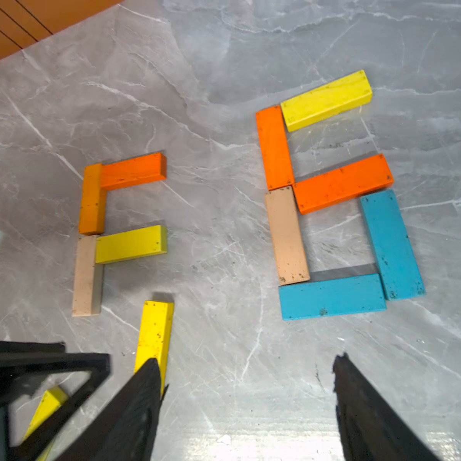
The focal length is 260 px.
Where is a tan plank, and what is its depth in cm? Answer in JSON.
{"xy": [292, 271], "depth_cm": 24.8}
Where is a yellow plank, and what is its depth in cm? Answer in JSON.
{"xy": [154, 335], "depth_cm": 27.6}
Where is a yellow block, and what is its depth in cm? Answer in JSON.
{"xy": [346, 93], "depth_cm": 27.2}
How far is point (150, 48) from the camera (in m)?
0.389
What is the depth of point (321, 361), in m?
0.240
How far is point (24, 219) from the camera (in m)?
0.387
